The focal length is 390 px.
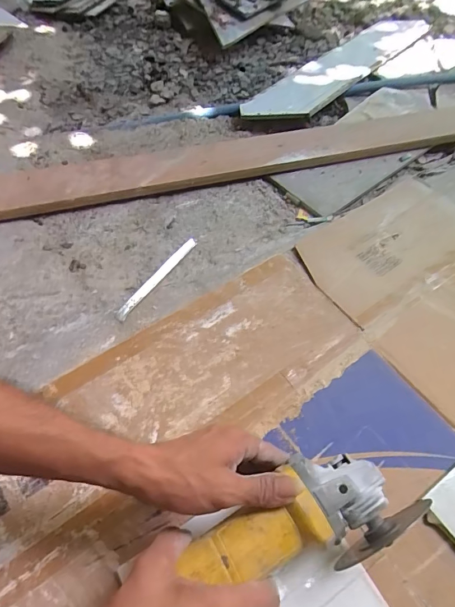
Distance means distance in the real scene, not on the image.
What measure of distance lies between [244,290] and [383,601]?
0.373 metres

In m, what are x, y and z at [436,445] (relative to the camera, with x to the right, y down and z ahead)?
(0.238, 0.161, 0.448)

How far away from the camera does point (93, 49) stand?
96.6 centimetres

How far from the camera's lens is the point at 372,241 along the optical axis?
24.46 inches

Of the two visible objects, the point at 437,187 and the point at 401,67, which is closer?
the point at 437,187

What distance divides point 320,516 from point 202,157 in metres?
0.582

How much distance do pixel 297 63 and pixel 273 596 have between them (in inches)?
44.39

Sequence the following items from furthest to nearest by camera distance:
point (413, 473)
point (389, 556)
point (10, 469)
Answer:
point (413, 473) → point (389, 556) → point (10, 469)

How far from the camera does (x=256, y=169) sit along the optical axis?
0.704m

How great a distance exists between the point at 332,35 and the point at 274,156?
66.3 centimetres

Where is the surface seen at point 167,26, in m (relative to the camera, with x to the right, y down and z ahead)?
(-0.163, -0.757, 1.078)

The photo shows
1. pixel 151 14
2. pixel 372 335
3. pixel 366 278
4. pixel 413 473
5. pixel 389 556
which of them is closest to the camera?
pixel 389 556

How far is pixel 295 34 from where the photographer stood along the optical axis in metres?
1.082

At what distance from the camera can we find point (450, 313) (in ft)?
1.815

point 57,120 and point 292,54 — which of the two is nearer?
point 57,120

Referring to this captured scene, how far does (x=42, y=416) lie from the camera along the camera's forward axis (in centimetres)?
28.7

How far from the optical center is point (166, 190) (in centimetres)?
68.6

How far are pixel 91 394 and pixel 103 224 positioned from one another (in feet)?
0.978

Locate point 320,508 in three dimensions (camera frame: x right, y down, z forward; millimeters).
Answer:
(77, 168, 324)

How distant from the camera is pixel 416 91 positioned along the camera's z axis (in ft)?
3.060

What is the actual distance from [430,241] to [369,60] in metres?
0.648

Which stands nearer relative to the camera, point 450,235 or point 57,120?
point 450,235

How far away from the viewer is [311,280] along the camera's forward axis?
0.576m
